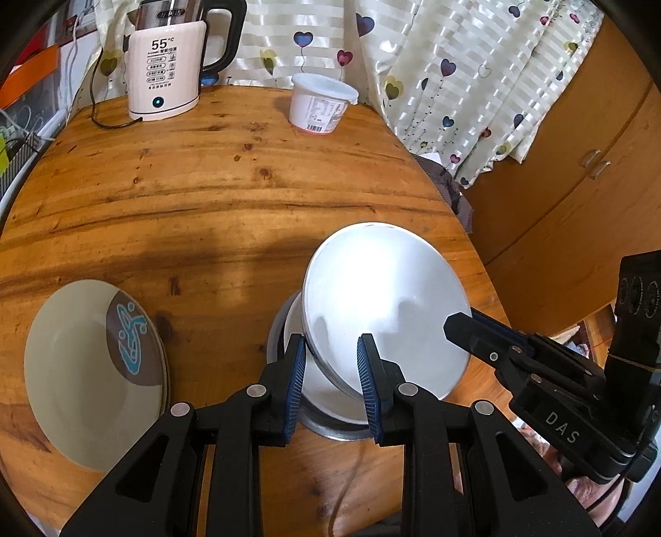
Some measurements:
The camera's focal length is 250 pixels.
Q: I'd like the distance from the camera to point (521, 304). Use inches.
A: 31.7 in
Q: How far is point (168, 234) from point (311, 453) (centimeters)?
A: 24.2 cm
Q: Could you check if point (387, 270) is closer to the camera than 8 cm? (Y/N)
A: N
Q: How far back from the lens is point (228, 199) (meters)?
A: 0.264 m
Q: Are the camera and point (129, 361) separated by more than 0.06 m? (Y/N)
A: Y
